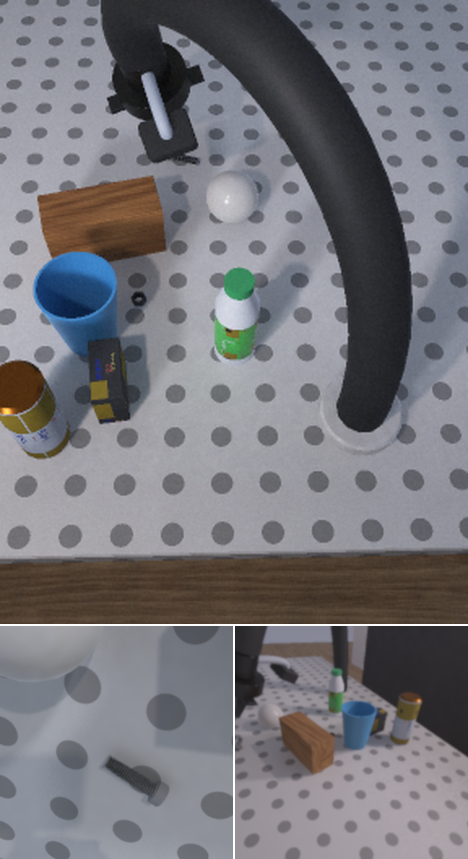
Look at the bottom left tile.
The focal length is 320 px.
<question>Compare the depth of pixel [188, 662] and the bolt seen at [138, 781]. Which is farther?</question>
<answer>bolt seen at [138, 781]</answer>
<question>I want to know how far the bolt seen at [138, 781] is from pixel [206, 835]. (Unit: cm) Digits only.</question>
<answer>6.6</answer>
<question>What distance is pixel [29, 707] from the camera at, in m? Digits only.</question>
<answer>0.202</answer>
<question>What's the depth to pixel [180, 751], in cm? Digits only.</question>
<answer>18.7</answer>
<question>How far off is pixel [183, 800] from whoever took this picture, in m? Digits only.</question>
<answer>0.203</answer>
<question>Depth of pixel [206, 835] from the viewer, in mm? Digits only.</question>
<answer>212</answer>
